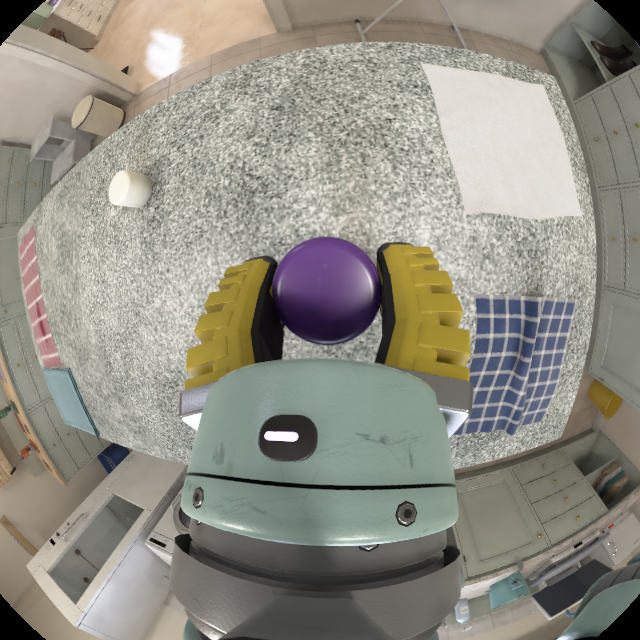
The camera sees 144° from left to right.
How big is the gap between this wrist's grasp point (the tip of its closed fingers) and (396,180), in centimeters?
23.1

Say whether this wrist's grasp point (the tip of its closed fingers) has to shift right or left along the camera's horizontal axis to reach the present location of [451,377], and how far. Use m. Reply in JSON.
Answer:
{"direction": "right", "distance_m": 0.029}

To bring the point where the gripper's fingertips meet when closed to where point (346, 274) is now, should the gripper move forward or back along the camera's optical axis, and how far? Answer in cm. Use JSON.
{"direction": "back", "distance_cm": 2.1}

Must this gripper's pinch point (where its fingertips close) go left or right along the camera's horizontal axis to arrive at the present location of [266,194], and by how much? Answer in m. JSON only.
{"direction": "left", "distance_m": 0.072}

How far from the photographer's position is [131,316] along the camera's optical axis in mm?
365

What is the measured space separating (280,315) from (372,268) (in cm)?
4.2

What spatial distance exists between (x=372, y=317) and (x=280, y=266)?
43mm

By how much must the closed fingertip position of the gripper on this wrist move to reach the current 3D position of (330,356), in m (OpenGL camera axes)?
(0.010, -0.063, -0.216)

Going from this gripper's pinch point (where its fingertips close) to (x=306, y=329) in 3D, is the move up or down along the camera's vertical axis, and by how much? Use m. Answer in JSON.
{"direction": "down", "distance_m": 0.019}

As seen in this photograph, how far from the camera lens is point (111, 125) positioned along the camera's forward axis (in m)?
0.964

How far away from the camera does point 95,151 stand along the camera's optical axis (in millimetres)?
290

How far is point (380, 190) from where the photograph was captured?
271 mm

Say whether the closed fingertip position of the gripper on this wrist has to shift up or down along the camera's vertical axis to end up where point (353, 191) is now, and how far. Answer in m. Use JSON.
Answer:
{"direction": "up", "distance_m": 0.139}

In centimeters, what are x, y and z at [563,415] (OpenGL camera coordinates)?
(48.0, -18.8, -31.0)

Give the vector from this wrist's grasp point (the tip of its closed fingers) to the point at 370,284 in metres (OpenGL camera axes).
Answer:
(0.015, -0.001, 0.021)

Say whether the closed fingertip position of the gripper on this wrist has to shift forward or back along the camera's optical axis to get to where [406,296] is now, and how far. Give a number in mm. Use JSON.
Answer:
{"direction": "back", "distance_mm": 36}

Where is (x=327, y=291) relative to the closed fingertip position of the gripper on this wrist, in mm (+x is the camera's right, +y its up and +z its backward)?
(-1, -4, 18)

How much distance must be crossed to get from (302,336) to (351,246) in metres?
0.042

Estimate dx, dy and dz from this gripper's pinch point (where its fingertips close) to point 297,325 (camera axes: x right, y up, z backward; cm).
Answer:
(-1.4, -1.7, 1.3)

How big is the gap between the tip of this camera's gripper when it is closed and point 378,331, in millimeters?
213
